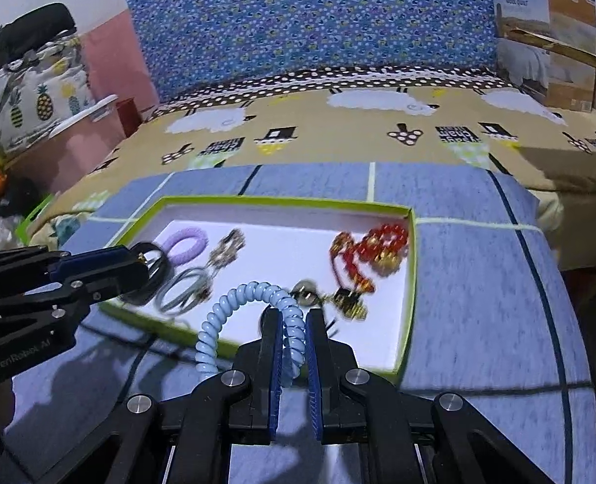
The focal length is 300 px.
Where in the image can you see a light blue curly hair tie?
(244, 311)

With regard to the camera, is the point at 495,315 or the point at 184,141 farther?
the point at 184,141

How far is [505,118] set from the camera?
64.4 centimetres

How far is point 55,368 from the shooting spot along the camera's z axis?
7.77 inches

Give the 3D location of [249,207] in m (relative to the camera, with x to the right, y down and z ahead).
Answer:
(-0.049, -0.035, 0.304)

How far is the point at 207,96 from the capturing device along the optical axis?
46.09 inches

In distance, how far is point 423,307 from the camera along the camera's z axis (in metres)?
0.21

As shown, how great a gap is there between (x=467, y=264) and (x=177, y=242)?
0.939 feet

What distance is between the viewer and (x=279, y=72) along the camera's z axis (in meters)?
1.23

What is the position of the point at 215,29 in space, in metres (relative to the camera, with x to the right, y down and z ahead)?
(-0.367, -0.967, 1.097)

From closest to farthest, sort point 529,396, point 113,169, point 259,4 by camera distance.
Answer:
point 529,396
point 113,169
point 259,4

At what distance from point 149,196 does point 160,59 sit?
1240mm

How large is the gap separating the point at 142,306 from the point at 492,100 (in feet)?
3.58

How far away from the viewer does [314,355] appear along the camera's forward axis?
88 mm

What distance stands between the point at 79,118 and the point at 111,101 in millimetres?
233

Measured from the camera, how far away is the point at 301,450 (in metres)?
0.14

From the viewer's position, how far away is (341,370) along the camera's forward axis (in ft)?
0.26

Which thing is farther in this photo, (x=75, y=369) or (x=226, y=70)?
(x=226, y=70)
